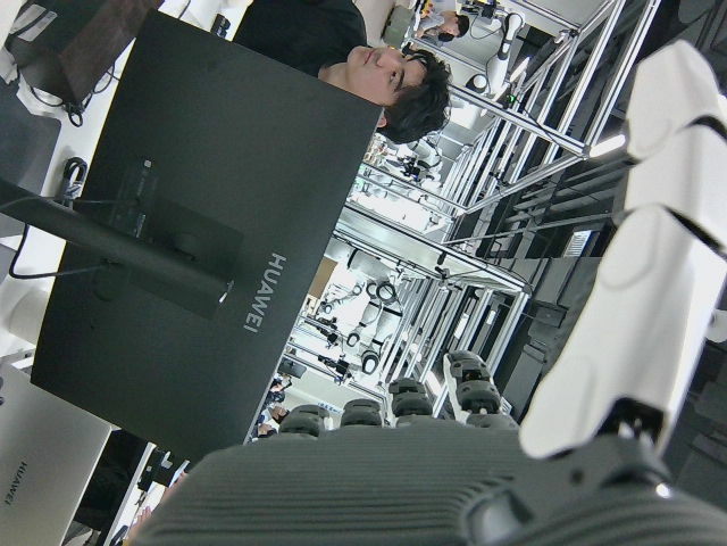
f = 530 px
Query: Between the surface at (248,516) and the surface at (163,406), which is at greater depth?
Options: the surface at (163,406) | the surface at (248,516)
Result: the surface at (163,406)
Query: Estimate how far from the lens the surface at (299,528) is.
Options: 0.3 in | 3.3 in | 1.5 in | 0.7 in
Result: 3.3 in
Query: Say whether the surface at (705,217) sits closer to the lens than the surface at (24,203) does.
Options: Yes | No
Result: Yes
Query: Straight-line distance, the surface at (299,528) to the surface at (177,89)?
Options: 14.2 in | 26.1 in
Result: 26.1 in
Query: Give an estimate of the distance between the surface at (24,203) and the surface at (105,324).
Options: 11.1 in | 7.6 in
Result: 7.6 in
Query: Does the surface at (105,324) lie beyond 11 in of the camera?
Options: No | Yes
Result: Yes
